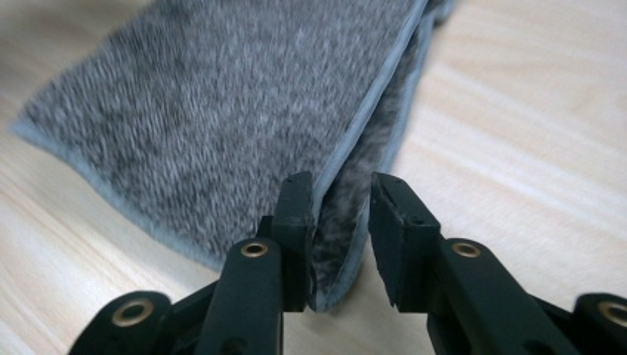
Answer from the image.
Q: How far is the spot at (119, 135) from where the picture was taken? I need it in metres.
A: 0.134
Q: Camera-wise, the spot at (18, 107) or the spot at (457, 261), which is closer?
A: spot at (457, 261)
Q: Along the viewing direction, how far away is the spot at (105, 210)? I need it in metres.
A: 0.129
